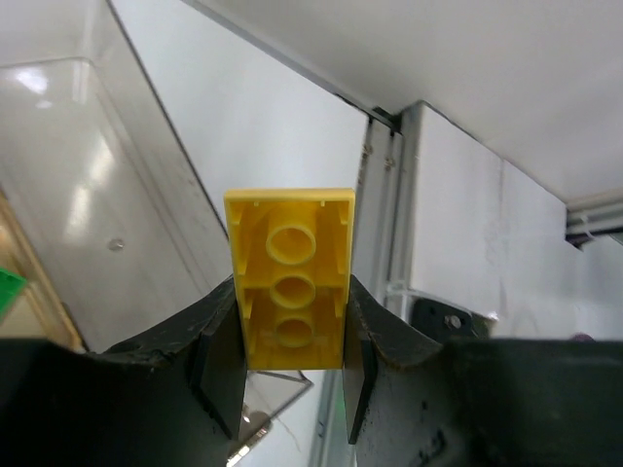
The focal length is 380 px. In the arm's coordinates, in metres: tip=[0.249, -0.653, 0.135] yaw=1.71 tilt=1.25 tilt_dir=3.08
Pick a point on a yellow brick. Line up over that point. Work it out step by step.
Yellow brick: at (289, 263)
Where the gripper would land: (209, 308)
Error right in the picture: about -0.021 m, after correcting for the viewing angle (in raw pixels, the point is right of the landing spot)
Error up in the picture: about -0.003 m
Picture right, in the arm's axes = (cos(yaw), sin(yaw)) = (cos(1.71), sin(1.71)) = (-0.139, 0.990)
Picture up, in the arm's axes = (-sin(yaw), cos(yaw)) = (-0.990, -0.139)
Move = error right * picture right + error up * picture up = -0.021 * (-0.139, 0.990) + (-0.003) * (-0.990, -0.139) = (0.006, -0.020) m
New position = tip + move = (0.249, -0.653) + (0.006, -0.020) = (0.255, -0.673) m
Length of the move = sqrt(0.006^2 + (-0.020)^2) = 0.021 m
Lined up before moving (within 0.02 m)? 0.021 >= 0.02, so no
